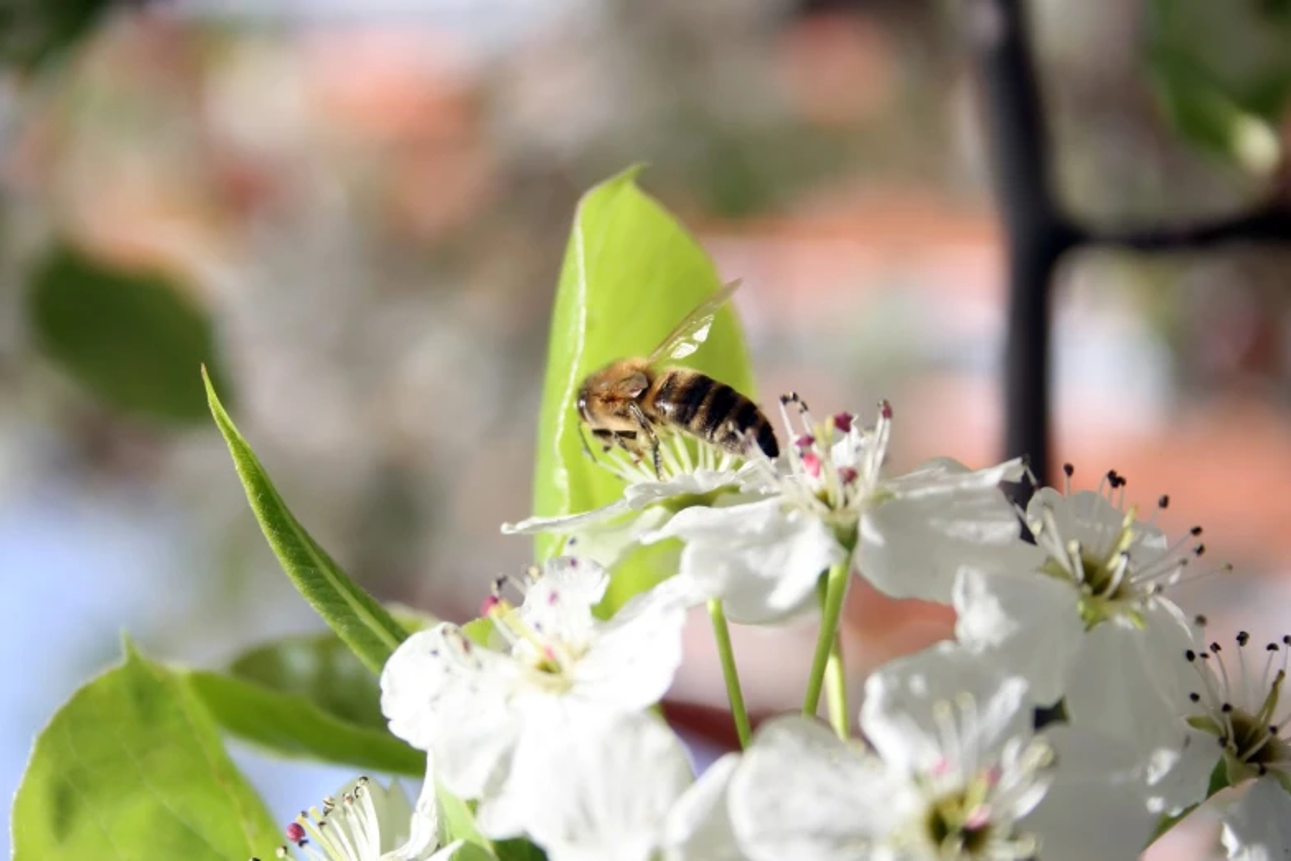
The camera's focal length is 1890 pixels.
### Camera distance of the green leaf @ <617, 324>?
around 14.1 cm

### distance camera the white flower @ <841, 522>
around 11.9 cm

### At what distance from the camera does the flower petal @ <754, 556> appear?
around 11.4 cm

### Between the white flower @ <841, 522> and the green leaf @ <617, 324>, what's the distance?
around 3.0 cm

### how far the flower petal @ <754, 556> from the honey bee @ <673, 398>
around 2.7 cm

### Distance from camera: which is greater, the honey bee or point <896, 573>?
the honey bee

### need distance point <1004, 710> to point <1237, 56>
around 11.7 cm

